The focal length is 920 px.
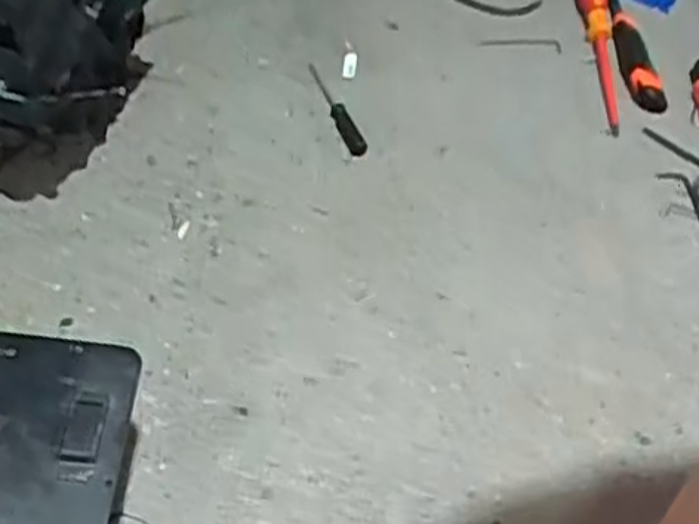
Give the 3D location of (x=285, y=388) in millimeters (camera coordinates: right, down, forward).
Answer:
(-54, 107, 775)

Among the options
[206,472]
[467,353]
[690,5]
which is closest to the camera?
[206,472]

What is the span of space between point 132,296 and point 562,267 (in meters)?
0.394

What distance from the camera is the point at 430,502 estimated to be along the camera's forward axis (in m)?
0.734

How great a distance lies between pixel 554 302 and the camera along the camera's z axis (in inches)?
32.83

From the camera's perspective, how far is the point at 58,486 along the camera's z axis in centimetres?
56.7

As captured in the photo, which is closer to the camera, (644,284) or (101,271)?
(101,271)

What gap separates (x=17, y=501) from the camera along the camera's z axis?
55.7 cm

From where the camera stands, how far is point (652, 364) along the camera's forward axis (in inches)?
32.89

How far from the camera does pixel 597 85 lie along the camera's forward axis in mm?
1104

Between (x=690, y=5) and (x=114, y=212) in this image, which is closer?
(x=114, y=212)

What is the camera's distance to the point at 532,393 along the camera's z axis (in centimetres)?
79.4

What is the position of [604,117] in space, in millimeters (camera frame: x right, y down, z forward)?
(328, -186, 1181)

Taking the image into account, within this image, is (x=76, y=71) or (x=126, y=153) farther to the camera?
(x=126, y=153)

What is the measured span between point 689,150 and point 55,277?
676mm

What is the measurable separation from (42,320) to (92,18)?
0.268 meters

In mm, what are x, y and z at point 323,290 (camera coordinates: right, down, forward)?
(-23, 26, 820)

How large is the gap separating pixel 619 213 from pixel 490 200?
14.5 cm

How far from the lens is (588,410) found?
0.800 metres

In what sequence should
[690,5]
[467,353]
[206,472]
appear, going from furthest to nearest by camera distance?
[690,5], [467,353], [206,472]

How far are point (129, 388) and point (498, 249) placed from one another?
386mm

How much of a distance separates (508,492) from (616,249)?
0.282 meters

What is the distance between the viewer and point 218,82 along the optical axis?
0.854 m
